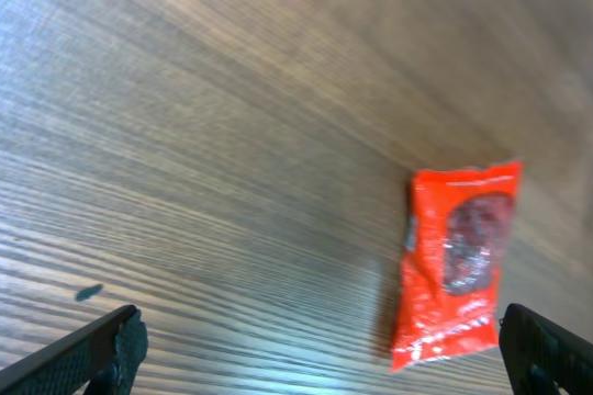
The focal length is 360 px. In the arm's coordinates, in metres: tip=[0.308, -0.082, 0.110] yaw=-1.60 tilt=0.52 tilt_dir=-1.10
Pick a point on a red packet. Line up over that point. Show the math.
Red packet: at (462, 203)
Going straight down, the gripper lands at: (225, 215)
Error right in the image ≈ 0.172 m
Error up in the image ≈ -0.008 m (as if seen from straight overhead; perspective puts the point's pixel above the landing spot)
Image right, in the arm's axes = (cos(yaw), sin(yaw)) = (cos(-1.60), sin(-1.60)) = (-0.029, -1.000)
Image up, in the arm's axes = (-sin(yaw), cos(yaw)) = (1.000, -0.029)
Move = error right × image right + error up × image up = 0.172 × (-0.029, -1.000) + (-0.008) × (1.000, -0.029) = (-0.013, -0.172) m
Target = tip + move = (0.308, -0.082) + (-0.013, -0.172) = (0.295, -0.254) m
Distance to move = √((-0.013)² + (-0.172)²) = 0.172 m
Lined up to begin with (within 0.02 m)? 0.172 ≥ 0.02, so no
